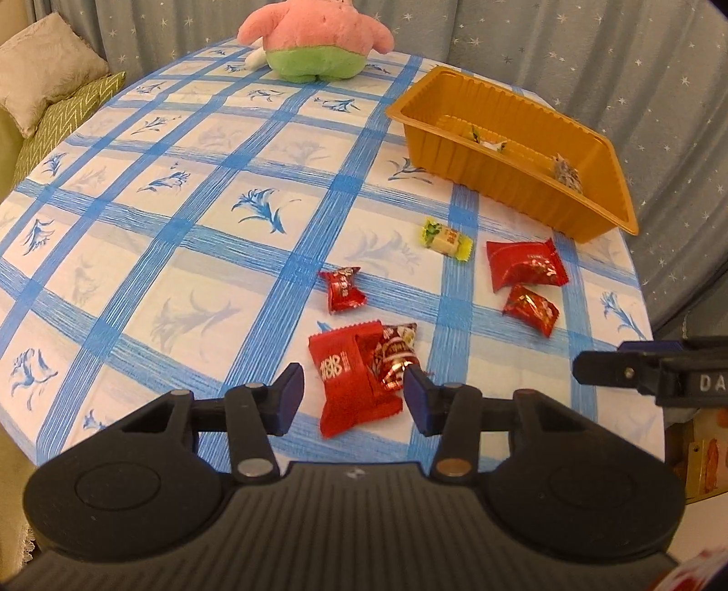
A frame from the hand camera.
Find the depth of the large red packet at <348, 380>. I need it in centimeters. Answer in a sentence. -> Along the camera's viewing axis, the large red packet at <348, 380> is 18.0 cm out.
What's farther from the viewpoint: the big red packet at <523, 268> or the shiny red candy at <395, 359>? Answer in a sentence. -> Of the big red packet at <523, 268> and the shiny red candy at <395, 359>, the one with the larger depth is the big red packet.
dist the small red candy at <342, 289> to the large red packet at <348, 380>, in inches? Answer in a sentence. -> The direct distance between the small red candy at <342, 289> and the large red packet at <348, 380> works out to 2.6 in.
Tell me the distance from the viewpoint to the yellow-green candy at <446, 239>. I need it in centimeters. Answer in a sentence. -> The estimated depth of the yellow-green candy at <446, 239> from the camera is 27.0 cm.
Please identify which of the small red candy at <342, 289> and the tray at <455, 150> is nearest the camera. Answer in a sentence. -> Comparing the small red candy at <342, 289> and the tray at <455, 150>, the smaller distance from the camera belongs to the small red candy.
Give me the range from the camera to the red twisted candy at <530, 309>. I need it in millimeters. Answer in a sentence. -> In camera coordinates, the red twisted candy at <530, 309> has a depth of 230 mm.
